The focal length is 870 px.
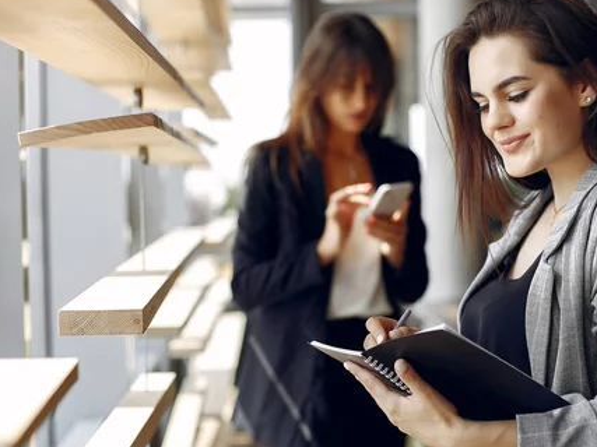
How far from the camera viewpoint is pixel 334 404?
2052 millimetres

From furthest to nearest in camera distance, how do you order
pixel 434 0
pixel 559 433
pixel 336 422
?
1. pixel 434 0
2. pixel 336 422
3. pixel 559 433

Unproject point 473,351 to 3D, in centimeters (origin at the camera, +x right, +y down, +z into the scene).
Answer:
(21, 15, 104)

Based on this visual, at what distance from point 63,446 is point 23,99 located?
3.78 ft

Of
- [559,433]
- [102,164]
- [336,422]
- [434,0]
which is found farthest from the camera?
[434,0]

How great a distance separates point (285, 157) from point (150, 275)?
785 mm

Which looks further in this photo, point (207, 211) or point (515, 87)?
point (207, 211)

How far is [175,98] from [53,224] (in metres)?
1.16

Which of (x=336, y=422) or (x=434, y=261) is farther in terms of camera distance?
(x=434, y=261)

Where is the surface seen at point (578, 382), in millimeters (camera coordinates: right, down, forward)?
(369, 209, 1134)

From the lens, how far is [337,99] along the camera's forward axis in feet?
7.02

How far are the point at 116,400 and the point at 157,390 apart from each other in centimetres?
134

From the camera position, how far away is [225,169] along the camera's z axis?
5.67 m

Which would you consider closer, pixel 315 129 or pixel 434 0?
pixel 315 129

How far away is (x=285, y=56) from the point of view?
5.91 m

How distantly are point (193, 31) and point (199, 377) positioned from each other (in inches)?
87.8

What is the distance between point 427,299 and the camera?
5.21m

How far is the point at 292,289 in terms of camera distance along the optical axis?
2.04 metres

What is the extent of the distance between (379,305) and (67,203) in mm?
1067

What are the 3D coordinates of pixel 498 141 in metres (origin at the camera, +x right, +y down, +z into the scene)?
(0.29, -0.12, 1.26)

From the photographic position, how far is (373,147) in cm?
226

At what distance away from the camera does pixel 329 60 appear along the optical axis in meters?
2.13

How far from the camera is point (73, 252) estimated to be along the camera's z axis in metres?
2.55
